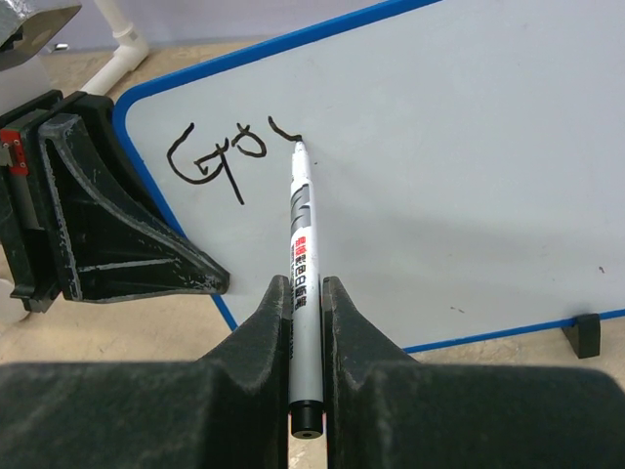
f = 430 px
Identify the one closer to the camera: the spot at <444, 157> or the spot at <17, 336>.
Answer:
The spot at <444, 157>.
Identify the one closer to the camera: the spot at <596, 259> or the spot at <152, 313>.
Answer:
The spot at <596, 259>.
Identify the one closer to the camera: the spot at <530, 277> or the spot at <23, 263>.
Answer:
The spot at <23, 263>.
